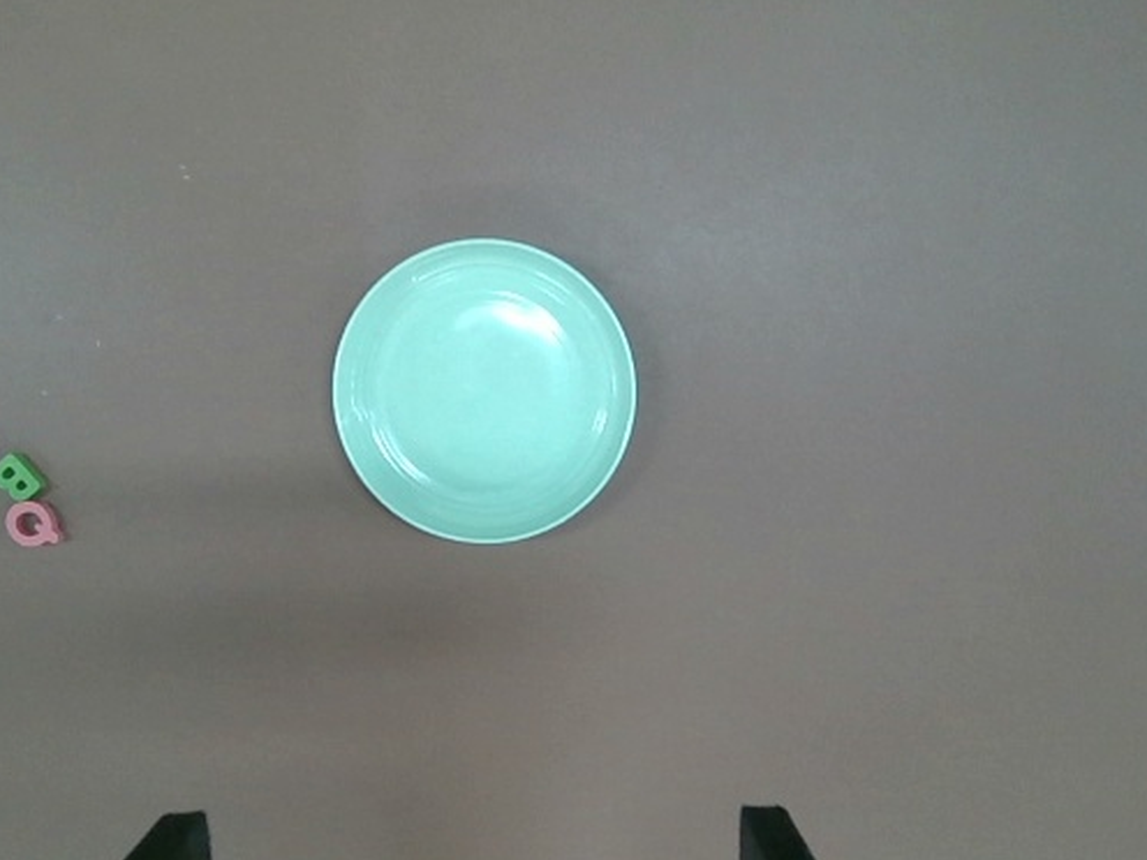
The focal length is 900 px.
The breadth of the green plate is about 19.9 cm.
